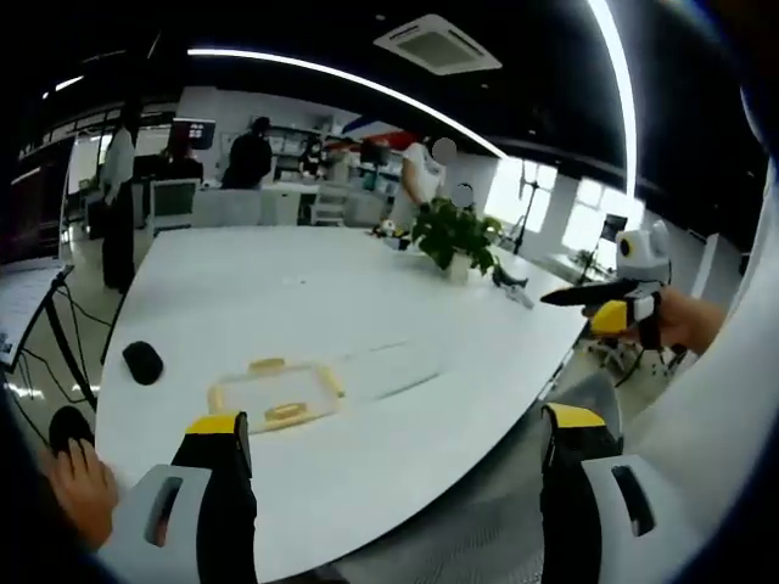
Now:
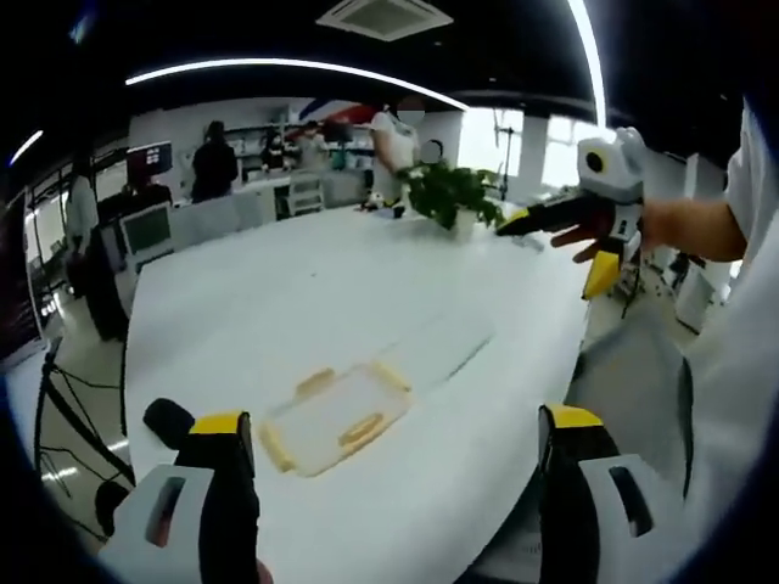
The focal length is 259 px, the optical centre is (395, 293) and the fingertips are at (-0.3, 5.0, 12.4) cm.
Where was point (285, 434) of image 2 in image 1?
[228, 397]
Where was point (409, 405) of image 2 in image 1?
[338, 408]
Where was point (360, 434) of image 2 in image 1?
[285, 416]
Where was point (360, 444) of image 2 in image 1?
[285, 424]
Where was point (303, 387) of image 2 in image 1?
[255, 366]
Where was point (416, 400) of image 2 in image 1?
[346, 406]
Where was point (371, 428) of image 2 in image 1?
[295, 414]
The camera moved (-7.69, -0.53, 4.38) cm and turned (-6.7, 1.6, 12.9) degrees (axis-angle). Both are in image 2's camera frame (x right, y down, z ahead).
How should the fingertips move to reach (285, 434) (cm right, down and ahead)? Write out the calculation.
Same point in image 1: (228, 397)
Lens distortion: too large to triangulate
Depth ≈ 26.6 cm
Right of the camera ≈ -13.7 cm
Down from the camera ≈ 17.6 cm
Offset = (right, down, depth) - fingertips = (-13.7, 17.6, 26.6) - (-0.3, 5.0, 12.4) = (-13.4, 12.6, 14.2) cm
Between the fingers? no
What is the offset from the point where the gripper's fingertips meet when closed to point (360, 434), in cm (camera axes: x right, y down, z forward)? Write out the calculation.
Same point in image 1: (285, 416)
Lens distortion: too large to triangulate
Depth ≈ 26.3 cm
Right of the camera ≈ -4.0 cm
Down from the camera ≈ 16.3 cm
Offset = (right, down, depth) - fingertips = (-4.0, 16.3, 26.3) - (-0.3, 5.0, 12.4) = (-3.7, 11.3, 13.9) cm
Between the fingers? no
